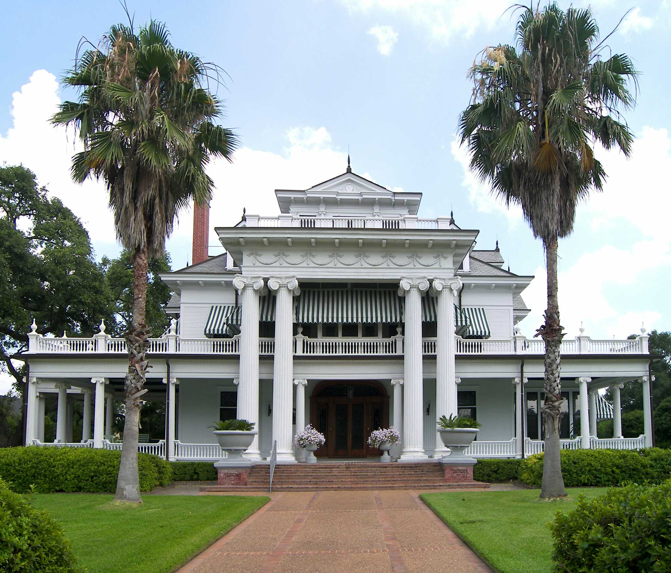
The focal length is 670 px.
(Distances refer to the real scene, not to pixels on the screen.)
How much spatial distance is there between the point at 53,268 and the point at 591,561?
35.4 meters

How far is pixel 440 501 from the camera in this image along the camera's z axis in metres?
19.0

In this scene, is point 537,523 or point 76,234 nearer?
point 537,523

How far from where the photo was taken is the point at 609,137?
20.2m

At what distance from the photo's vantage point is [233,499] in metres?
20.0

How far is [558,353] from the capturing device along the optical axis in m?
19.8

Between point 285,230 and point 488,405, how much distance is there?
1329cm

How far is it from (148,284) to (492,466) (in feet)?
98.9

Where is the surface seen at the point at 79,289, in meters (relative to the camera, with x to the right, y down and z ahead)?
(-14.70, 0.17, 38.69)

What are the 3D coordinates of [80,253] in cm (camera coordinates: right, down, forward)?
(-1444, -188, 3816)

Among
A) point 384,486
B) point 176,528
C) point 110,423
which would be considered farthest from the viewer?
point 110,423

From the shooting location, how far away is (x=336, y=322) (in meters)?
29.9

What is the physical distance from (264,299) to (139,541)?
62.5 ft

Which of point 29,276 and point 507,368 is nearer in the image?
point 507,368

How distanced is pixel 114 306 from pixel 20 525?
1378 inches

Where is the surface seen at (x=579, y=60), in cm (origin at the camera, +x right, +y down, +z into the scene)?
(716, -665, 1977)

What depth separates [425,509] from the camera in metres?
18.1

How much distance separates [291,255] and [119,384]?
12810 mm

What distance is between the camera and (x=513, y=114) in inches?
801

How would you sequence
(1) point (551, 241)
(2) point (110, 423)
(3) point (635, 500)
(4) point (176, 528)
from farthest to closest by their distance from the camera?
(2) point (110, 423) > (1) point (551, 241) > (4) point (176, 528) > (3) point (635, 500)

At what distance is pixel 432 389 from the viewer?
31938 mm

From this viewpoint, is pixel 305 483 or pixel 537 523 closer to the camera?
pixel 537 523

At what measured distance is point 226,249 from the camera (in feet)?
96.7
